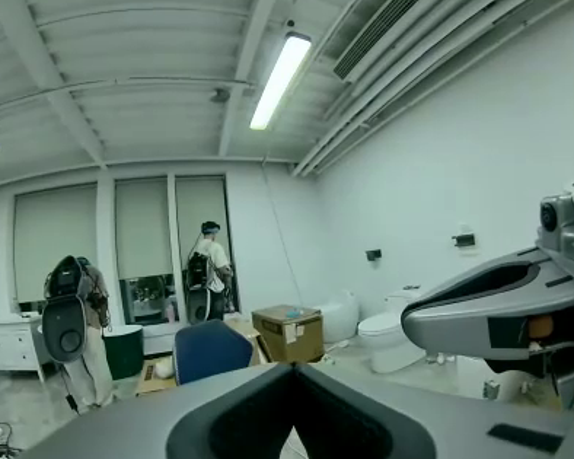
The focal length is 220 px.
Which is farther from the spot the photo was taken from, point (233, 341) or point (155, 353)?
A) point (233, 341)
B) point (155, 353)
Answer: B
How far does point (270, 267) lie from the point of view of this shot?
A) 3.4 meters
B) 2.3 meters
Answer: A
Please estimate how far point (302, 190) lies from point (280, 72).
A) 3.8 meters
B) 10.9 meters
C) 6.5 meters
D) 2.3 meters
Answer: D
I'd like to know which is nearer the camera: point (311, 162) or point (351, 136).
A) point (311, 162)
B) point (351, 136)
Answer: B
